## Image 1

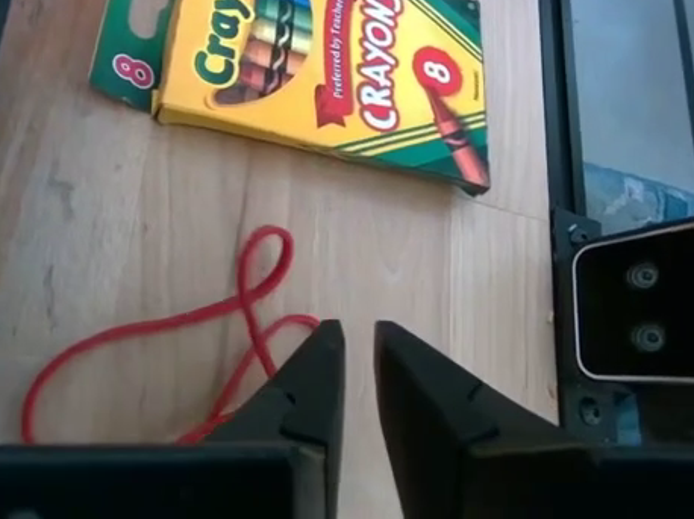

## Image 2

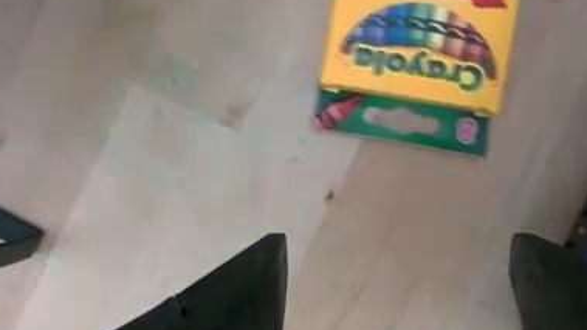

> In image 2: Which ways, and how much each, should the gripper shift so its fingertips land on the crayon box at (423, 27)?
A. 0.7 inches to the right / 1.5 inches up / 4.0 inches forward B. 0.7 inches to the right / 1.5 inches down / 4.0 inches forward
A. 0.7 inches to the right / 1.5 inches up / 4.0 inches forward
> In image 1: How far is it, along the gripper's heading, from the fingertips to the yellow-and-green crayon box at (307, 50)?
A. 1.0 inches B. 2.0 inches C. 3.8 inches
B. 2.0 inches
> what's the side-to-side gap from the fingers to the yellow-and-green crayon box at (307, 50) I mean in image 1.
0.4 inches to the left
